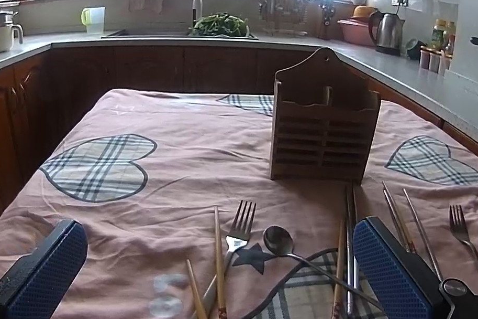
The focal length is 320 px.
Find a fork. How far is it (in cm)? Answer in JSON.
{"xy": [239, 231], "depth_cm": 34.4}
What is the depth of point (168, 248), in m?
0.308
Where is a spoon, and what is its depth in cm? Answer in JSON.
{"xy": [281, 244], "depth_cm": 32.2}
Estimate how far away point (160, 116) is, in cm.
66.3
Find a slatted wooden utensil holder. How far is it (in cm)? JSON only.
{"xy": [323, 131], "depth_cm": 42.3}
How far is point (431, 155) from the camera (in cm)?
51.2
